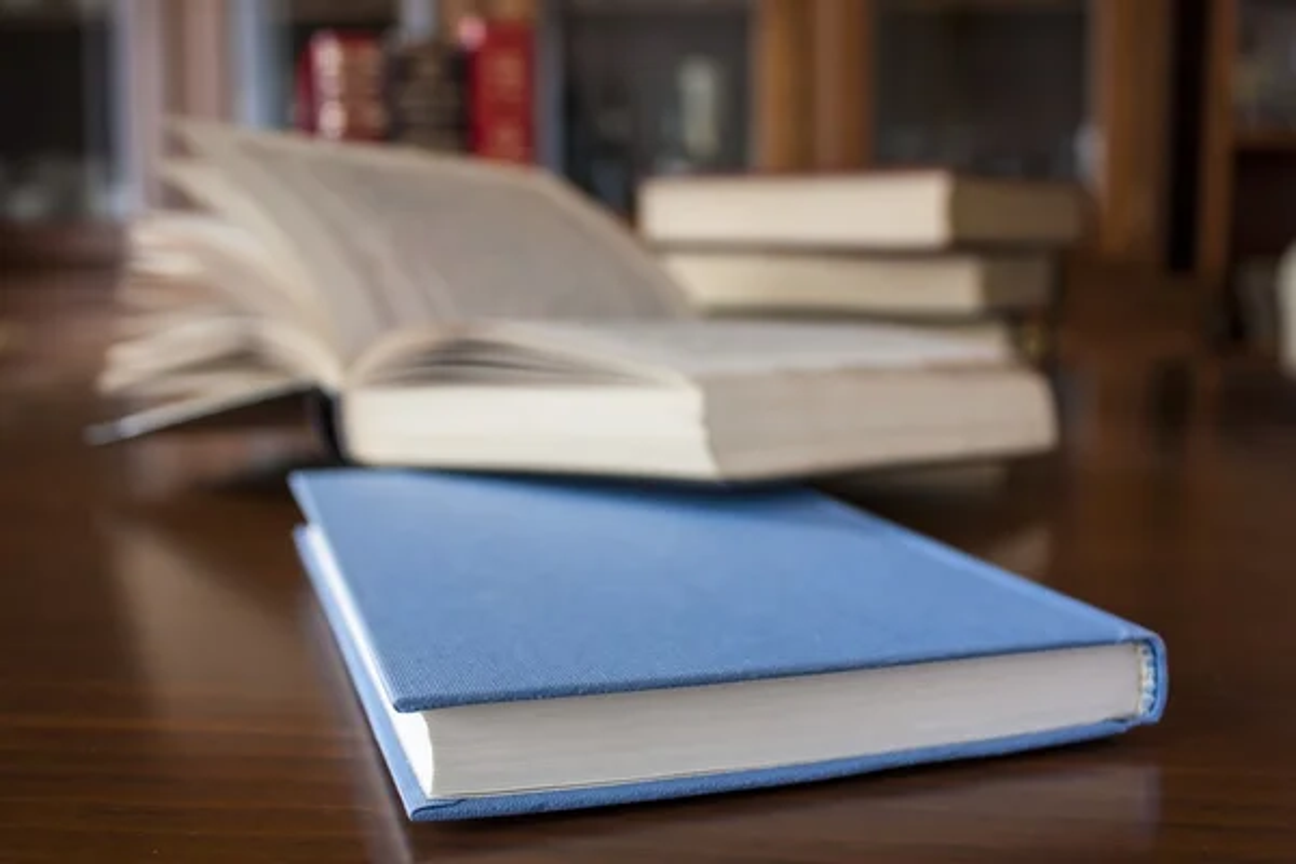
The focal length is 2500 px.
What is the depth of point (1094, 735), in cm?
50.8
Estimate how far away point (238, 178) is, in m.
0.816
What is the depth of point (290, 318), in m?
0.817
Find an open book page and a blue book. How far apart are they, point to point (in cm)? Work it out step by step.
Open book page: at (675, 353), depth ≈ 71.0 cm
Blue book: at (687, 640), depth ≈ 51.3 cm
Offset across the image ≈ 6.5 cm
Depth offset = 71.0 − 51.3 = 19.7 cm
Straight-line distance = √(offset across the image² + depth offset²) = √(6.5² + 19.7²) = 20.7 cm
